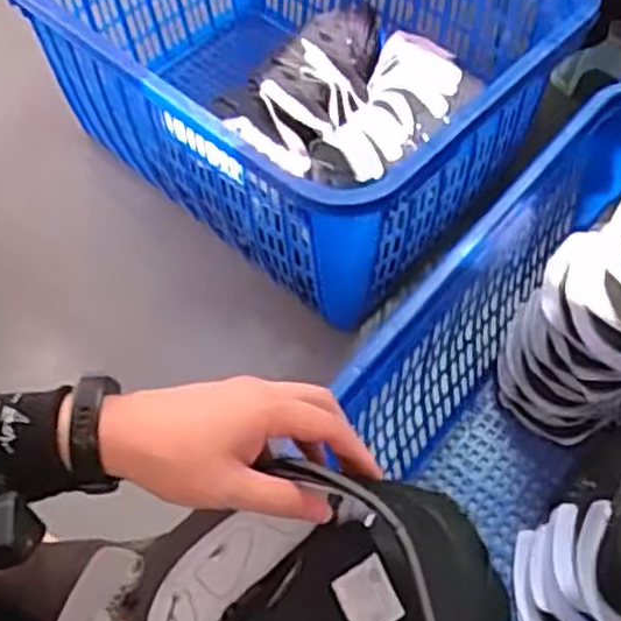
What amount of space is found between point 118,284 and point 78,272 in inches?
4.44

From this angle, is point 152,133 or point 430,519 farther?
point 152,133

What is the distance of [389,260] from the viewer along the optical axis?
121.2 cm

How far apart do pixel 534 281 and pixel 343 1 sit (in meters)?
0.677

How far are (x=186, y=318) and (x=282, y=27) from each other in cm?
63.3

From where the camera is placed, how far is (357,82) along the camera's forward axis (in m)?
1.438

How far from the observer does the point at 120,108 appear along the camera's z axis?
1.254 metres

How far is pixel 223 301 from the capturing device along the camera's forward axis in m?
1.675

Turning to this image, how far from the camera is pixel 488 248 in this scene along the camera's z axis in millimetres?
1003

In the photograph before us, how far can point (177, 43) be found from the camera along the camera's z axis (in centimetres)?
159.3

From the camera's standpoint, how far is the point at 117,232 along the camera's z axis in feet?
6.032

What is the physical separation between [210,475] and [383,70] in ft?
3.684

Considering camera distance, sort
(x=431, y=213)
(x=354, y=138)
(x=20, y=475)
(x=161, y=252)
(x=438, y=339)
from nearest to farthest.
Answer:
(x=20, y=475)
(x=438, y=339)
(x=431, y=213)
(x=354, y=138)
(x=161, y=252)

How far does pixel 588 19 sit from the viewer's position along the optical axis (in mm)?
1132

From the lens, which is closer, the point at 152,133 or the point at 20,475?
the point at 20,475

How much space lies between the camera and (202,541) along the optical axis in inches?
19.85

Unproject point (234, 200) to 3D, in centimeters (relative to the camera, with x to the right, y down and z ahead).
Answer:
(-11.2, -16.3, 119.2)

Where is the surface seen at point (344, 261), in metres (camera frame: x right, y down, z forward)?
(0.050, -0.073, 1.189)

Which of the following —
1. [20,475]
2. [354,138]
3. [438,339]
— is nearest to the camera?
[20,475]

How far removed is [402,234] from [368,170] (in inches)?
8.05

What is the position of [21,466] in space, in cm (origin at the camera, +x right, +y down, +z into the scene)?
(-15.5, 8.3, 43.6)

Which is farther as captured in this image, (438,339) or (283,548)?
(438,339)

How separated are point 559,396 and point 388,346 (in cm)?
42.5
